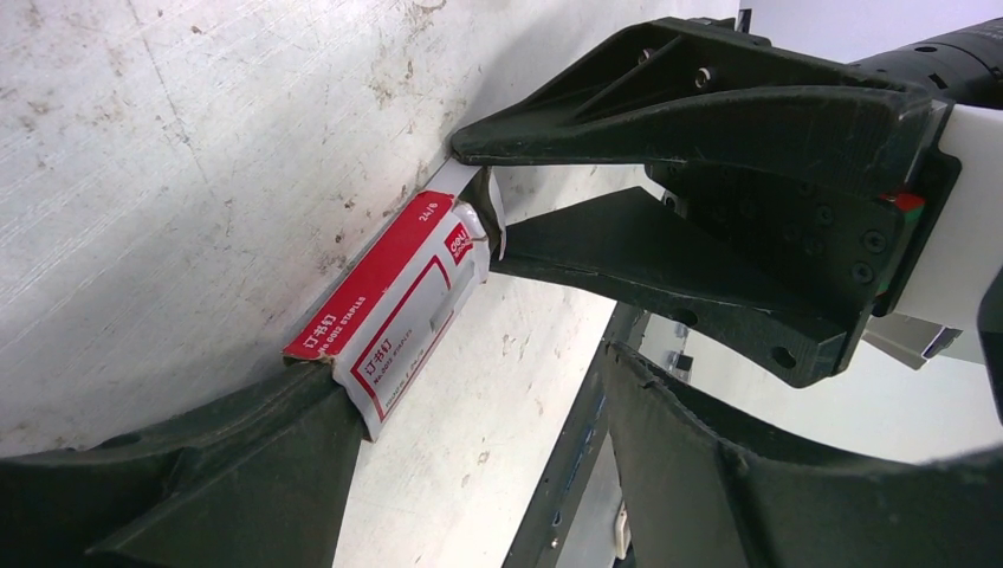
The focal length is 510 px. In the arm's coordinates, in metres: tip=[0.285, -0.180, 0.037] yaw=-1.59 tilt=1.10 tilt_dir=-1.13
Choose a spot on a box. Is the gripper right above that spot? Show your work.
Box: pixel (374, 331)
Going straight down, the gripper lands at: (436, 333)
Error right in the image ≈ -0.024 m
Error up in the image ≈ 0.014 m
Image right, in the arm's axes = (cos(yaw), sin(yaw)) = (cos(-1.59), sin(-1.59)) = (-0.019, -1.000)
Image up, in the arm's axes = (-sin(yaw), cos(yaw)) = (1.000, -0.019)
Move = error right * image right + error up * image up = -0.024 * (-0.019, -1.000) + 0.014 * (1.000, -0.019) = (0.014, 0.024) m
Target = tip + move = (0.285, -0.180) + (0.014, 0.024) = (0.299, -0.156) m
Distance to move = sqrt(0.014^2 + 0.024^2) = 0.028 m
Lined up (within 0.02 m)? 0.028 >= 0.02, so no
